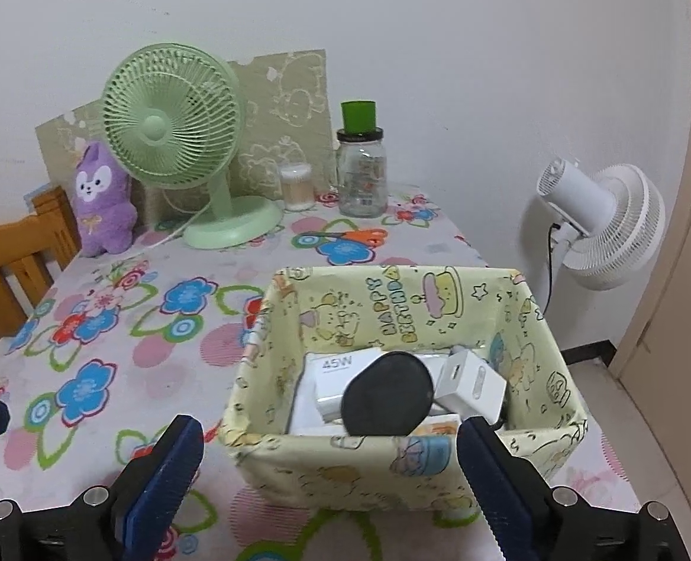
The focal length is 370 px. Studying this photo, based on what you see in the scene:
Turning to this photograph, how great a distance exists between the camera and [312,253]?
0.502 meters

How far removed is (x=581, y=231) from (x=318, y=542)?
0.720m

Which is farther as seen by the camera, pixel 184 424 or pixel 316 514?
pixel 316 514

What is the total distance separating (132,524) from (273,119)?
0.664 metres

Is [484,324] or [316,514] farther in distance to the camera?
[484,324]

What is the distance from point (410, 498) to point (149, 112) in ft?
1.589

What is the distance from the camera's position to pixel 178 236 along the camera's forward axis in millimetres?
598

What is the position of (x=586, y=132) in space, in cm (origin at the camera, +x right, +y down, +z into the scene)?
(57.1, -37.0, 67.8)

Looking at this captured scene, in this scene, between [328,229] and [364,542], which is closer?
[364,542]

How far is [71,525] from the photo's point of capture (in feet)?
0.166

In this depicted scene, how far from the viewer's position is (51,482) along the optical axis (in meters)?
0.213

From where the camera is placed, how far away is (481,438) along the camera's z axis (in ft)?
0.312

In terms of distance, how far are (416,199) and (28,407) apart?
68.2cm

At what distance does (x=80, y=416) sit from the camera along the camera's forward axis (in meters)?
0.280

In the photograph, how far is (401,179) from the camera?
0.712 meters

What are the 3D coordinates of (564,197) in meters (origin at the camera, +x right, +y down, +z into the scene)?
(0.416, -0.169, 0.595)

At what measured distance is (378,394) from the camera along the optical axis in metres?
0.228

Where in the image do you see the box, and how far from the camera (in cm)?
(350, 486), 17.2 cm
